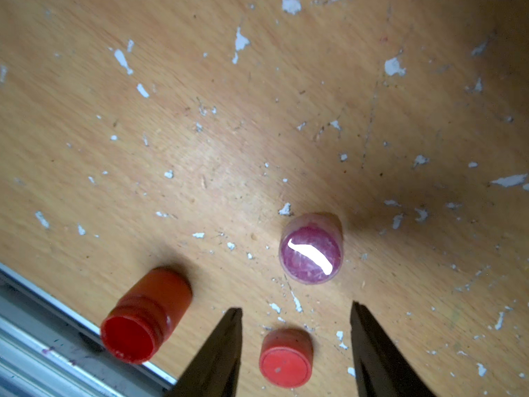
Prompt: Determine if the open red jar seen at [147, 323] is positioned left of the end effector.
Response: Yes

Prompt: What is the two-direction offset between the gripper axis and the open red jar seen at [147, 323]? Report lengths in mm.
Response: Shift 73mm left and 23mm down.

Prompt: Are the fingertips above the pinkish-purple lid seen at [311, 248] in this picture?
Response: No.

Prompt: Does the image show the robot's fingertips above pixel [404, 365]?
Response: Yes.

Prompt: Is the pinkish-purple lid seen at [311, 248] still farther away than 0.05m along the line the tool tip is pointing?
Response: No

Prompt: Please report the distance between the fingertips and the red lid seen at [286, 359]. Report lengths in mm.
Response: The red lid seen at [286, 359] is 65mm away.

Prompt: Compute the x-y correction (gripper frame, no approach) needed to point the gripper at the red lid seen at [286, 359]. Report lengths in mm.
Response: Move 3mm left and 62mm down.

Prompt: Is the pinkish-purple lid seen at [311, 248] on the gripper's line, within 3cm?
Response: Yes

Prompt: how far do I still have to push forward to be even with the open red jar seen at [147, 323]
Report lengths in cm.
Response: Roughly 1.3cm.

